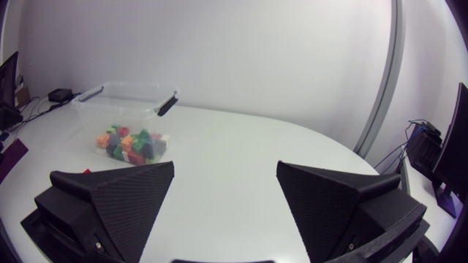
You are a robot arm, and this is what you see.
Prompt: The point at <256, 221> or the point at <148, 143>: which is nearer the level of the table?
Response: The point at <256, 221>

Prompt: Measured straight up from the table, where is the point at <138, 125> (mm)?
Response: 142 mm

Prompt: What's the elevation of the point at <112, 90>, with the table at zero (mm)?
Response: 153 mm

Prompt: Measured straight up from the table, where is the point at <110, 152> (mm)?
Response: 22 mm

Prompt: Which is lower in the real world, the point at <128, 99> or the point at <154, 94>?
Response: The point at <128, 99>

